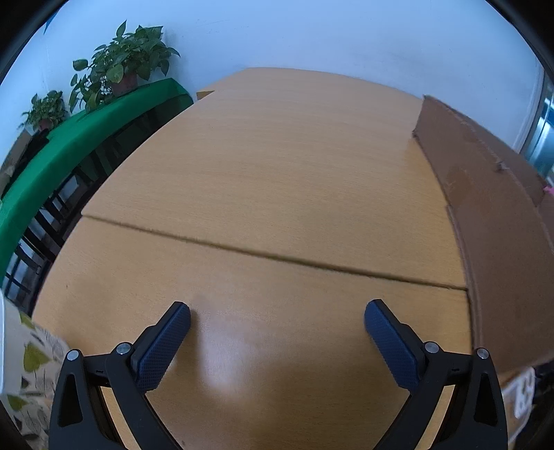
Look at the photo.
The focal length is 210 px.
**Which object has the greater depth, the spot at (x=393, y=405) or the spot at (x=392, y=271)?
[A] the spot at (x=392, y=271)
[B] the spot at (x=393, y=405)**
A

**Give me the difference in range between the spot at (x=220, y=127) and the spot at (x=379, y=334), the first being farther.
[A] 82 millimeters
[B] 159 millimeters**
B

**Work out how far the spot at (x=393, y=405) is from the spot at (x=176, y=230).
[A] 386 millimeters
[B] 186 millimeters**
B

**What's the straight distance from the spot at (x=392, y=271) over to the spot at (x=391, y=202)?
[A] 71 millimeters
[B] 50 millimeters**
A

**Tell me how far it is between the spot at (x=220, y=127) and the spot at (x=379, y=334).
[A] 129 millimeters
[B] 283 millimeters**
B

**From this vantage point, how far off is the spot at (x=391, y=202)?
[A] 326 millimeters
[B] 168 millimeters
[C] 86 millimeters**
B

